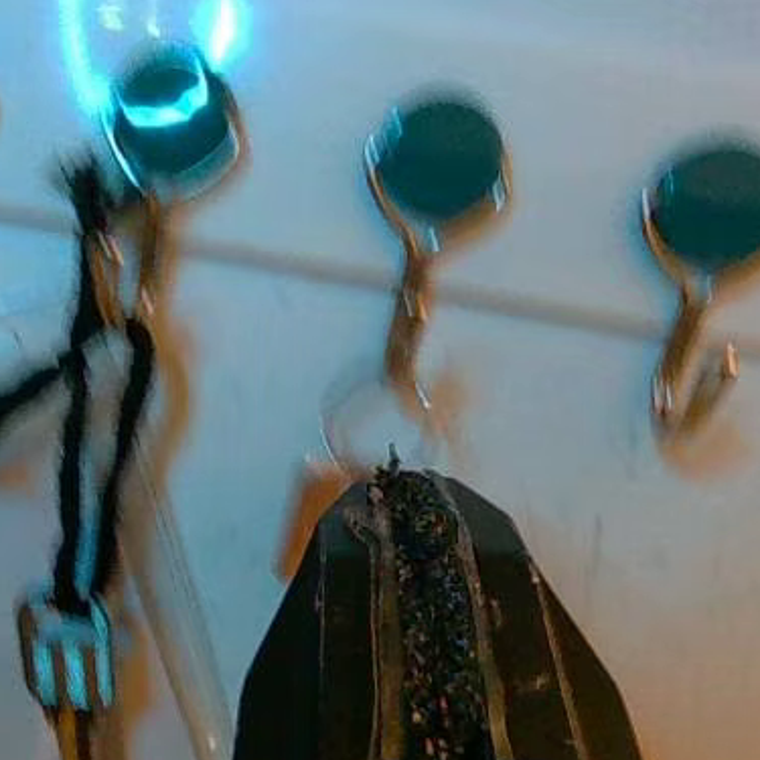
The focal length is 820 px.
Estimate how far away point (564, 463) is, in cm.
12.5
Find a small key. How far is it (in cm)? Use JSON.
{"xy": [63, 647], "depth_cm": 12.8}
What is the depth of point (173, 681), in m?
0.130
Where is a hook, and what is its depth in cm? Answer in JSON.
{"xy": [675, 418], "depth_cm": 12.3}
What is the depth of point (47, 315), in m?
0.129
